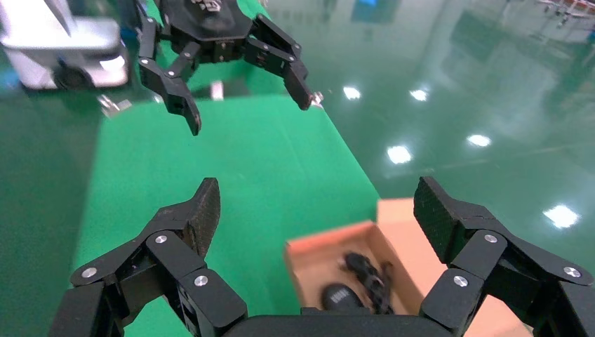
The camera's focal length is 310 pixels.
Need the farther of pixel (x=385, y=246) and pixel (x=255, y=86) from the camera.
Pixel (x=255, y=86).
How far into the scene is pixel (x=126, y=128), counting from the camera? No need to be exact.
745 millimetres.
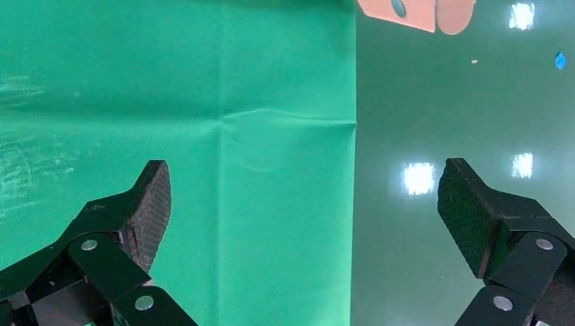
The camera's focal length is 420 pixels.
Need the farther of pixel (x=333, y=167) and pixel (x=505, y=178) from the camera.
Pixel (x=505, y=178).
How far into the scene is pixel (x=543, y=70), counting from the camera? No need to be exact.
650 millimetres.
